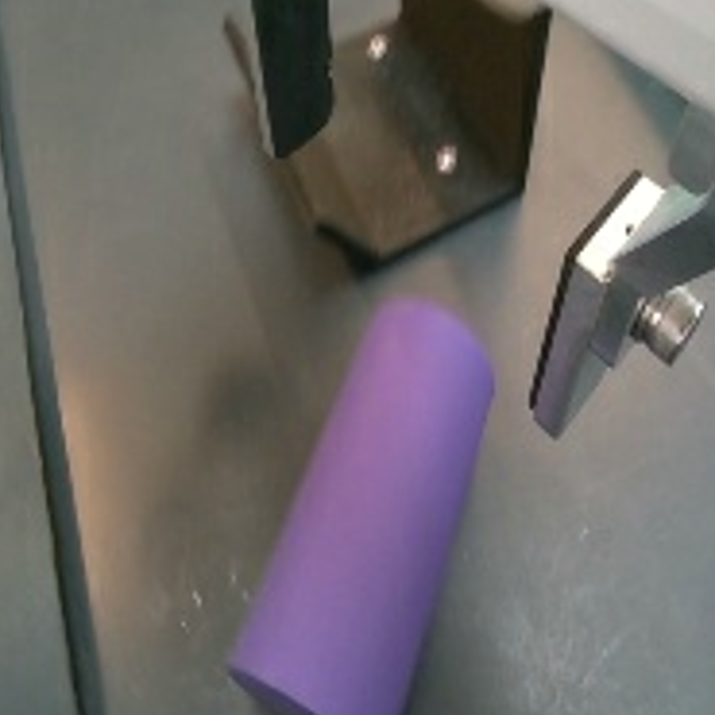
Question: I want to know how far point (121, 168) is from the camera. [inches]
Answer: About 12.4 inches.

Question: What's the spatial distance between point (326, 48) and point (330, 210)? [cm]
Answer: About 8.0 centimetres.

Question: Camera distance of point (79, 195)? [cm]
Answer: About 30.8 centimetres.

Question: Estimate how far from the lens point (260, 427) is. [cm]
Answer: About 24.2 centimetres.

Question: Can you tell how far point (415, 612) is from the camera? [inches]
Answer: About 6.7 inches.

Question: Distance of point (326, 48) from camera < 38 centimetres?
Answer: Yes.

